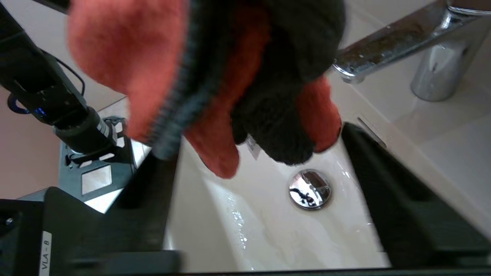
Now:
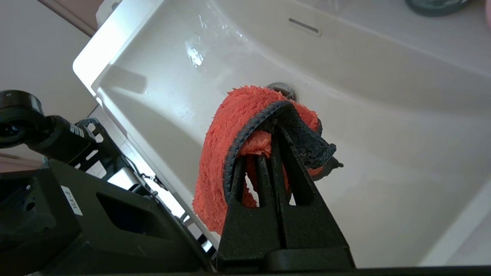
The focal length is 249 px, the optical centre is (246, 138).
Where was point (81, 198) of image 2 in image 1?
[60, 249]
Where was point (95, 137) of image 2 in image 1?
[117, 139]
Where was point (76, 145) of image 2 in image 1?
[96, 142]
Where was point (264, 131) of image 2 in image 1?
moved
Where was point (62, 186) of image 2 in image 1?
[44, 232]
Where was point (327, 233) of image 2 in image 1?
on the gripper
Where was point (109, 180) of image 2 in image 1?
[110, 193]
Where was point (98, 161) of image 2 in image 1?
[108, 165]
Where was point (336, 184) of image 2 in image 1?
out of view
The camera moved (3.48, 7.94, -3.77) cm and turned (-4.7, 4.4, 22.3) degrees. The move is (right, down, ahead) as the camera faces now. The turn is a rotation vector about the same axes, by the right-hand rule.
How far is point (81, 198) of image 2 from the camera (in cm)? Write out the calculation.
Same point in image 1: (60, 249)
Lens distortion: small
Without the rotation = (60, 249) rotated by (4.7, -4.4, -22.3) degrees = (92, 296)
Shift in y = 296 - 198 = 98 px
Pixels from centre = 296 - 138 = 158 px
Depth = (focal length * move down - pixels from centre * move ahead) / shift = (249 * 7.94 - 158 * (-3.77)) / 98 = (1977.06 - (-595.66)) / 98 = 2572.72 / 98 = 26.3 cm
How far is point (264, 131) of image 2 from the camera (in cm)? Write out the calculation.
Same point in image 1: it moved, so can't triangulate
Depth by eye ~ 11.9 cm
